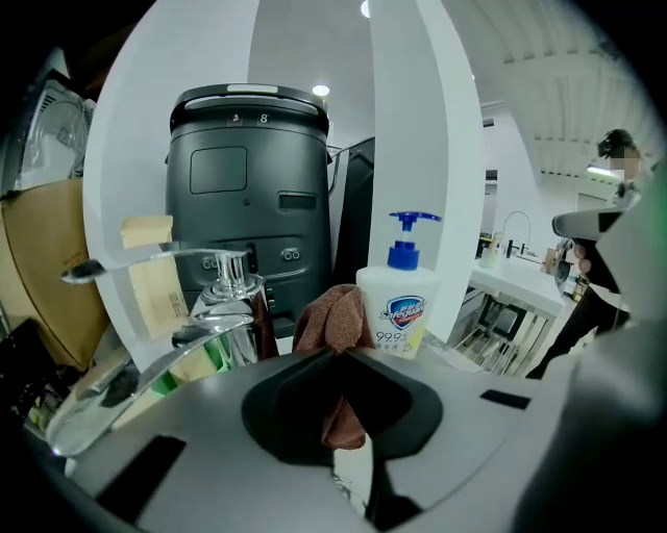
Along the viewing direction, how far away is the white soap pump bottle at x=398, y=305 (centimeters)?
Relative to the camera, the white soap pump bottle at x=398, y=305 sits at a depth of 12.9 centimetres.
Depth to the surface at x=225, y=158, please. [centimeters]
The surface at x=225, y=158 appears at a camera distance of 31.3 centimetres.
I'm wondering how far the surface at x=369, y=210 is from the surface at x=350, y=213. [centimeters]
The distance separating the surface at x=350, y=213 and the surface at x=369, y=210 is roughly 12.4 centimetres.
Depth estimate for the surface at x=350, y=213, please. [centimeters]
The camera is separated from the surface at x=350, y=213 by 70.6 centimetres.
Distance, the surface at x=478, y=307 to the white soap pump bottle at x=398, y=305 (centimeters)?
Between the surface at x=478, y=307 and the white soap pump bottle at x=398, y=305, the distance is 147.7 centimetres.
Say the depth of the surface at x=369, y=210. [centimeters]
The distance from the camera to the surface at x=369, y=210 is 60.4 centimetres.
What depth does the camera see the surface at x=361, y=260 at (centimeters)?
The z-distance from the camera to the surface at x=361, y=260 is 65.6 centimetres.
How far is the surface at x=441, y=314 from the surface at x=361, y=260 (centimeters)?
From the surface at x=441, y=314 to the surface at x=361, y=260 it is 37.8 centimetres.
